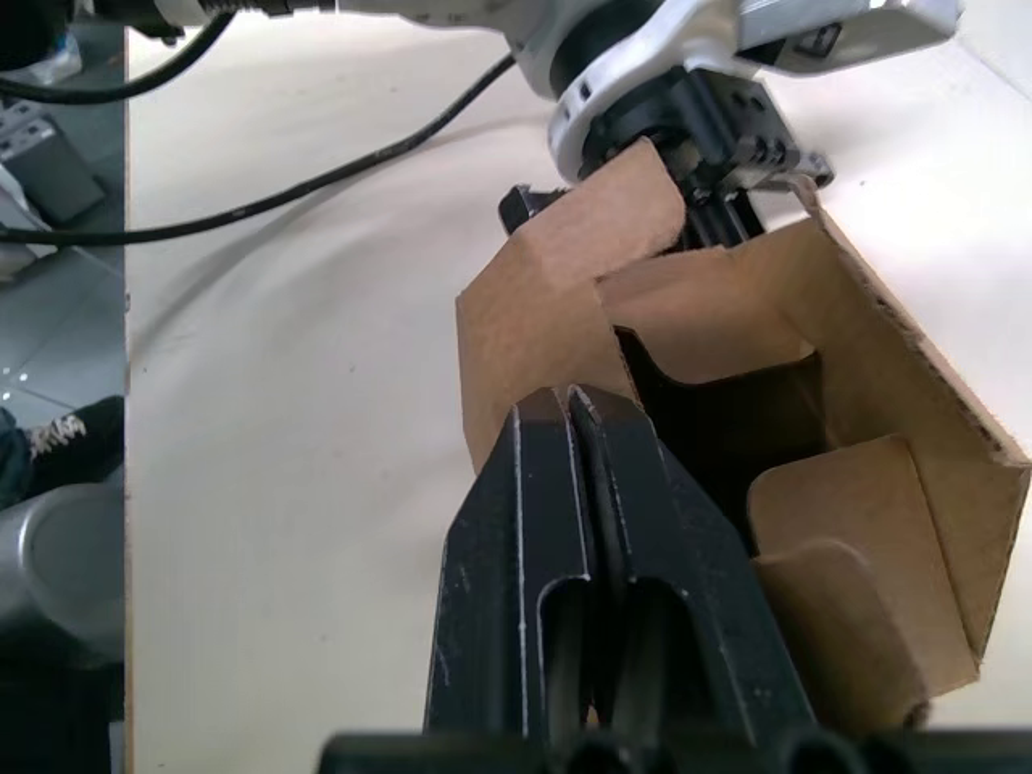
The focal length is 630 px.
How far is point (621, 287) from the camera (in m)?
0.128
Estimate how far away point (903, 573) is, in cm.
8.7
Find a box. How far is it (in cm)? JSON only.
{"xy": [873, 487], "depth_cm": 9.1}
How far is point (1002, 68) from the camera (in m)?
0.249
